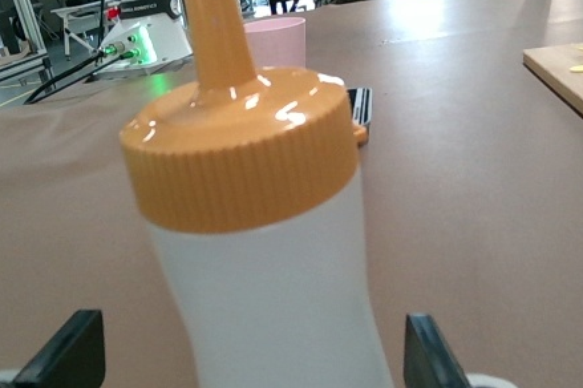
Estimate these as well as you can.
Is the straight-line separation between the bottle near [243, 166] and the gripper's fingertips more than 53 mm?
Yes.

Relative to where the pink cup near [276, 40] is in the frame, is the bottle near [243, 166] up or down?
down

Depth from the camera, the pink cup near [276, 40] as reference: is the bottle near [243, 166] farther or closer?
closer

